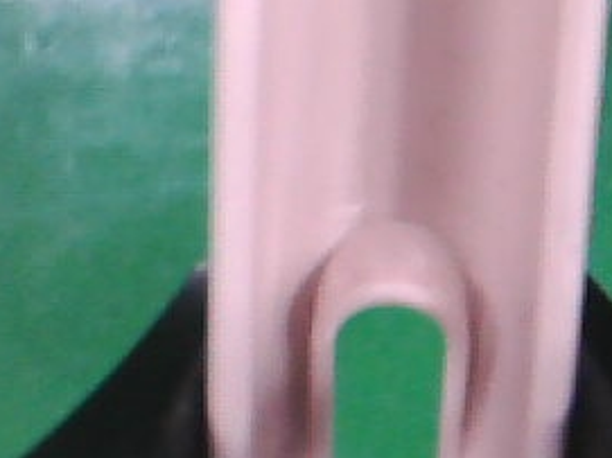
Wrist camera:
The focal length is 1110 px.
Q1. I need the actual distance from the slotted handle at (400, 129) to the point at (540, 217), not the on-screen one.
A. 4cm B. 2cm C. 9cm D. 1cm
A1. B.

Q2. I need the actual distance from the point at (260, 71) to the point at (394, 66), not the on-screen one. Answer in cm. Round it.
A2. 2cm.

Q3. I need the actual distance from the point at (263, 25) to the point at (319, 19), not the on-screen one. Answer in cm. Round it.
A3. 1cm.

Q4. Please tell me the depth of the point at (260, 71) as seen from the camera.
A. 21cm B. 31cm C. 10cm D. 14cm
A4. C.

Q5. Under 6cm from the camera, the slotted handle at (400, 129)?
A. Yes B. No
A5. B.

